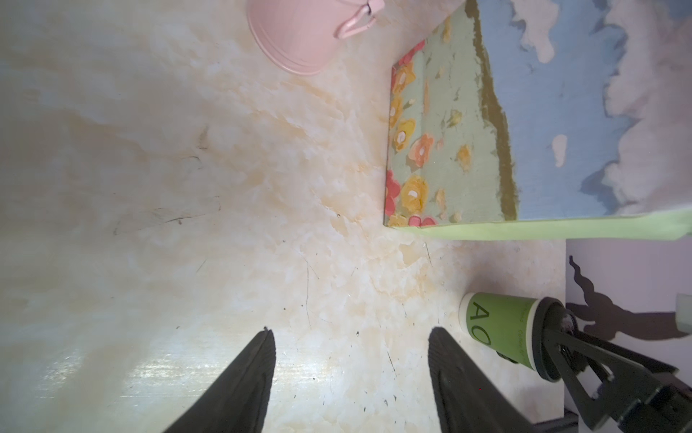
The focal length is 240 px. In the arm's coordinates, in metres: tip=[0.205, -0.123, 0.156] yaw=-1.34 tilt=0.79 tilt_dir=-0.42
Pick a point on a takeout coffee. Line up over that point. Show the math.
Takeout coffee: at (497, 330)
Where the gripper would land: (261, 287)
Error right in the image ≈ 0.290 m
Error up in the image ≈ -0.070 m
Image right, in the arm's axes = (cos(yaw), sin(yaw)) = (cos(-1.34), sin(-1.34)) = (0.229, -0.973)
Image up, in the arm's axes = (-sin(yaw), cos(yaw)) = (0.973, 0.229)
Move = error right · image right + error up · image up = 0.290 · (0.229, -0.973) + (-0.070) · (0.973, 0.229) = (-0.002, -0.298) m
Target = tip + move = (0.205, -0.123) + (-0.002, -0.298) = (0.203, -0.421) m
Distance to move = √((-0.002)² + (-0.298)²) = 0.298 m
Lined up before moving (within 0.02 m)? 0.298 ≥ 0.02, so no
